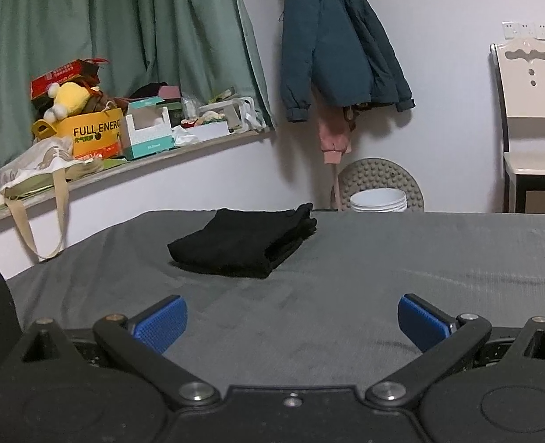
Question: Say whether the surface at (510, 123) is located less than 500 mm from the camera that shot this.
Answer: no

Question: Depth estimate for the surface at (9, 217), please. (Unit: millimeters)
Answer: Relative to the camera, the surface at (9, 217) sits at a depth of 575 mm.

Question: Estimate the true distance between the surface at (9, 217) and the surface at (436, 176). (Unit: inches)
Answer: The surface at (436, 176) lies at a distance from the surface at (9, 217) of about 66.3 in.

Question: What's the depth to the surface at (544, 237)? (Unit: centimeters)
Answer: Along the camera's viewing axis, the surface at (544, 237) is 32.7 cm out.

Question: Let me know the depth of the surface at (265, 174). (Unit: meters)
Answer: The distance from the camera to the surface at (265, 174) is 1.413 m.

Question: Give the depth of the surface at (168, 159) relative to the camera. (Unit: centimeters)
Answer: Looking through the camera, the surface at (168, 159) is about 99.8 cm away.

